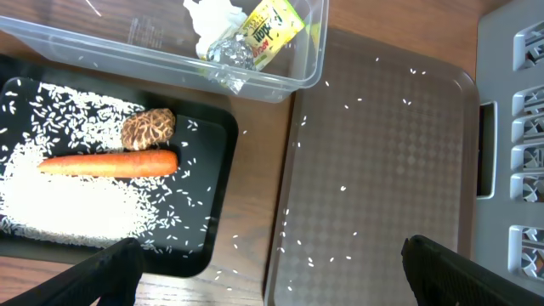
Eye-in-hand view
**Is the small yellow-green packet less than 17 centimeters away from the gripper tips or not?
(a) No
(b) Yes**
a

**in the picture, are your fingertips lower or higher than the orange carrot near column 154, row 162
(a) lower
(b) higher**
a

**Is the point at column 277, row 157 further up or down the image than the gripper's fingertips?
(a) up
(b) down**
a

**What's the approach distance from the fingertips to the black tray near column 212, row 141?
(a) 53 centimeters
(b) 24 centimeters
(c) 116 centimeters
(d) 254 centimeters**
b

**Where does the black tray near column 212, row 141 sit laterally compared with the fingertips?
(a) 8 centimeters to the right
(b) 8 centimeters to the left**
b

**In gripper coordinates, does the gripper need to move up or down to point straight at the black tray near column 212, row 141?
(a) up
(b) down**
b

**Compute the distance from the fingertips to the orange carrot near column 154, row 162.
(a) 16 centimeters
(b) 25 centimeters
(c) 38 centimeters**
b

